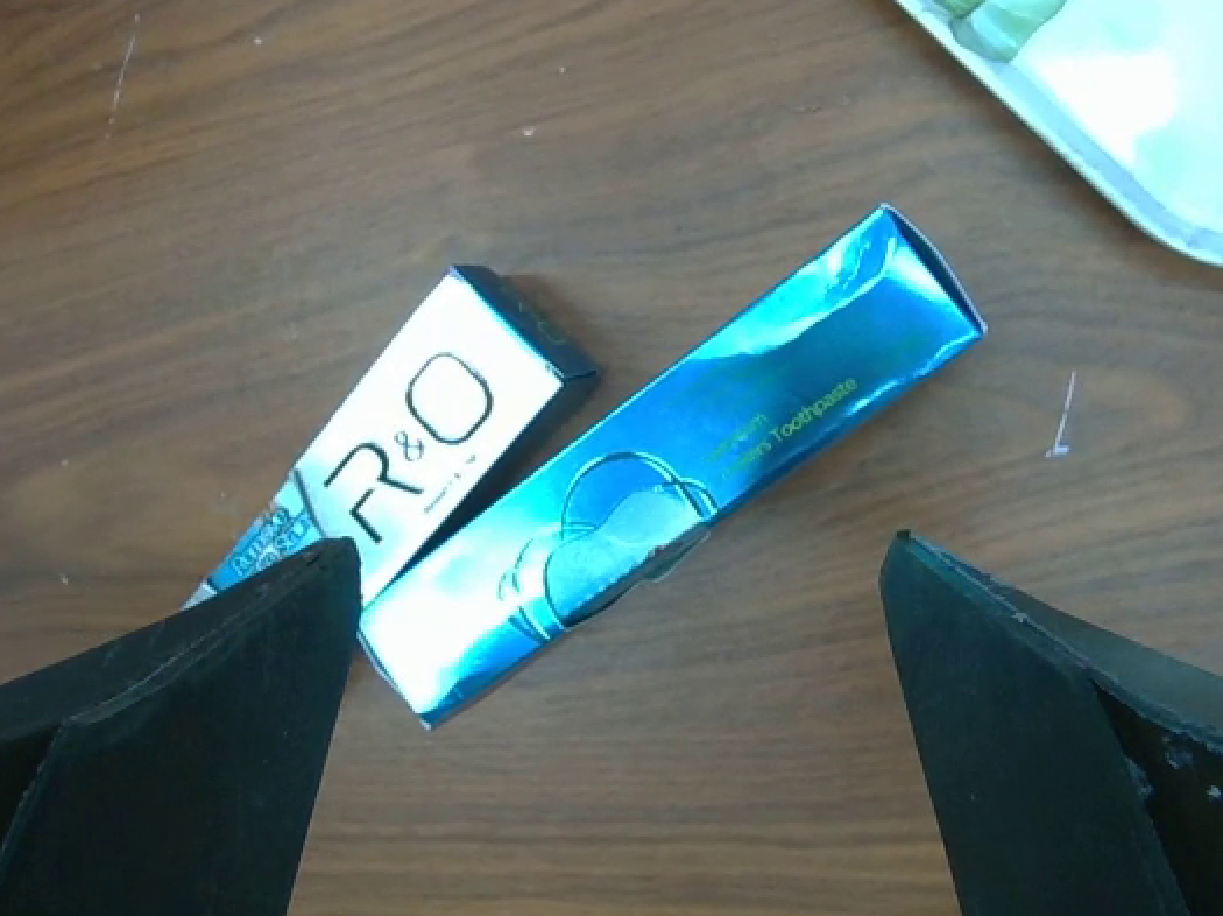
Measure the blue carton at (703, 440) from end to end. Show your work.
True size ≈ 18.6 cm
Endpoints: (387, 676), (943, 263)
Size in the image = √((943 − 387)² + (676 − 263)²) = 693 px
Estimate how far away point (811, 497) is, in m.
0.273
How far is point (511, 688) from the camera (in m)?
0.307
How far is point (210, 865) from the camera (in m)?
0.099
